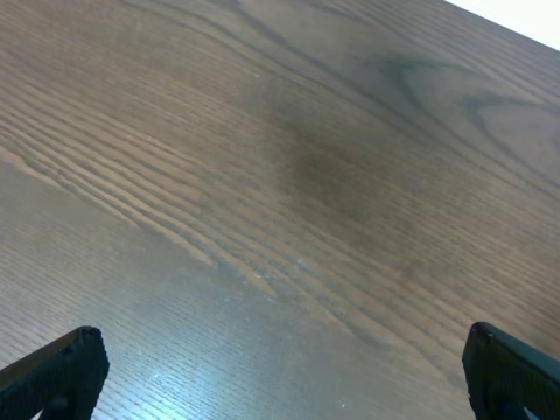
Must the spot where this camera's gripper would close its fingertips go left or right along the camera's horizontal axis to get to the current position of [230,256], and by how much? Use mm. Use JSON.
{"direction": "left", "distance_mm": 42}

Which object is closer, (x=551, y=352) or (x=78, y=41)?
(x=551, y=352)

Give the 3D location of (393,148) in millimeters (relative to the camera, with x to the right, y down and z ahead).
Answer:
(108, -59, 364)

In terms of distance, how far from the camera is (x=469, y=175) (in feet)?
1.186

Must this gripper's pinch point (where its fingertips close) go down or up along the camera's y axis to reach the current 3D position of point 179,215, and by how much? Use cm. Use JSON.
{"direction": "up", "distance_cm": 2.9}

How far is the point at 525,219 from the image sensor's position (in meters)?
0.355

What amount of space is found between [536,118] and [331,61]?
0.211 m

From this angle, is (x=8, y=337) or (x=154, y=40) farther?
(x=154, y=40)

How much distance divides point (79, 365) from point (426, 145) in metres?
0.351

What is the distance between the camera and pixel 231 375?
1.042 feet

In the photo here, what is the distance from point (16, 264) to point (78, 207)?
2.81 inches

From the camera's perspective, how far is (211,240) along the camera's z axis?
0.339 metres

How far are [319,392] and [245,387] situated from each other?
6.2 cm

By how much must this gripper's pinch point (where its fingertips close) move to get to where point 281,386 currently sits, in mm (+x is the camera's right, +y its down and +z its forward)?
(3, 115, 222)

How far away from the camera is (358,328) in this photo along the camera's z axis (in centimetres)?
33.0

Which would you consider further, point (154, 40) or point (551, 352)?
point (154, 40)

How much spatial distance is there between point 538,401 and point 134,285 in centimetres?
31.4

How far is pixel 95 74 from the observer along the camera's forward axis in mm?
366

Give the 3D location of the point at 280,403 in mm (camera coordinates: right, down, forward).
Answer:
(0, 161, 315)

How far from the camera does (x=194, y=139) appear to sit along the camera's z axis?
357 mm

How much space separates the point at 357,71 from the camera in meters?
0.378

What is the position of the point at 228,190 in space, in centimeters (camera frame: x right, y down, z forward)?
(-4.8, -1.8, 34.9)

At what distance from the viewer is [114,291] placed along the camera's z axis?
1.073 ft

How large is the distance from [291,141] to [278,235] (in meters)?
0.090

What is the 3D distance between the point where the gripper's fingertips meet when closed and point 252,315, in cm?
24.1
